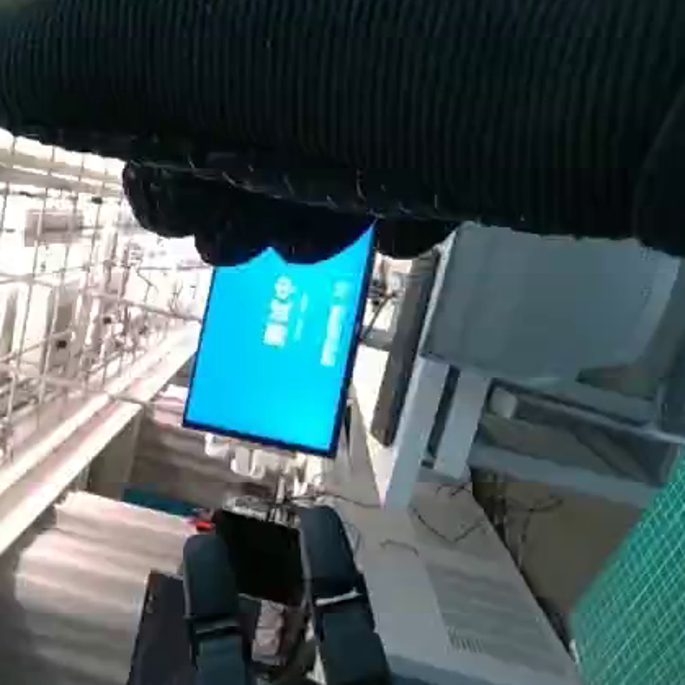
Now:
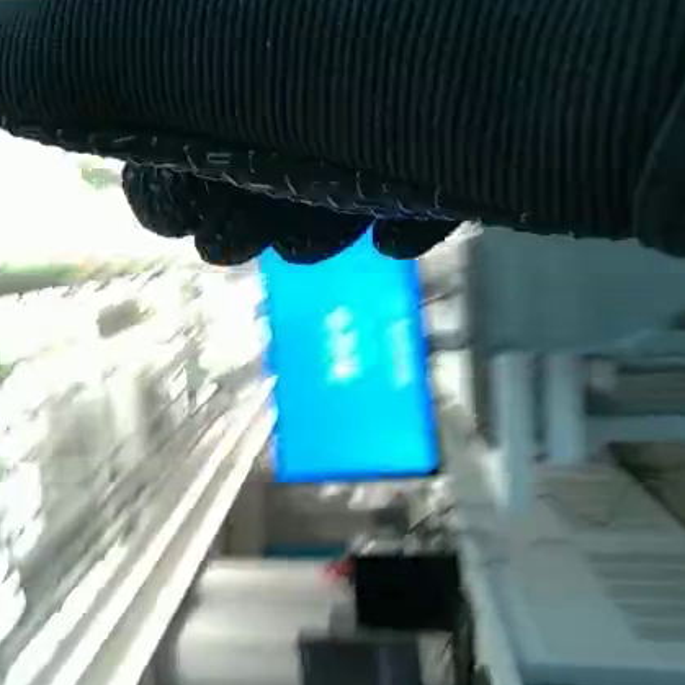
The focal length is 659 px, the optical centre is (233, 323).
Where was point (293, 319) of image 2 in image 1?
[237, 276]
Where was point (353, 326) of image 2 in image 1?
[290, 298]
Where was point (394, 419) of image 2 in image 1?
[306, 395]
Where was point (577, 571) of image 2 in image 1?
[417, 577]
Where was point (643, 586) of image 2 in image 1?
[468, 602]
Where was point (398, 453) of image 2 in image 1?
[302, 426]
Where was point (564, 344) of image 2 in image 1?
[487, 365]
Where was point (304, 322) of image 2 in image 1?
[248, 282]
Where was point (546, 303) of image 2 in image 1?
[482, 325]
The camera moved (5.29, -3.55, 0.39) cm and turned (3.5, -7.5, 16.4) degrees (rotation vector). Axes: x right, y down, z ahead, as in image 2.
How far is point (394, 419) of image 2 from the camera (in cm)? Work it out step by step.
Same point in image 1: (306, 395)
Lens distortion: small
With the camera's turn undone = (306, 395) rotated by (-3.5, 7.5, -16.4) degrees = (419, 401)
Disparity in x = 419 - 394 = 25 px
Pixels from centre = 419 - 233 = 186 px
Depth = (focal length · move right - pixels from centre · move ahead) / disparity = (659 · 5.29 - 186 · 0.39) / 25 = (3486.11 - 72.54) / 25 = 3413.57 / 25 = 136.5 cm
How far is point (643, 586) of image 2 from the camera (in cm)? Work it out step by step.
Same point in image 1: (468, 602)
Lens distortion: small
With the camera's turn undone = (468, 602) rotated by (-3.5, 7.5, -16.4) degrees = (661, 572)
Disparity in x = 661 - 643 = 18 px
Pixels from centre = 661 - 233 = 428 px
Depth = (focal length · move right - pixels from centre · move ahead) / disparity = (659 · 5.29 - 428 · 0.39) / 18 = (3486.11 - 166.92) / 18 = 3319.19 / 18 = 184.4 cm
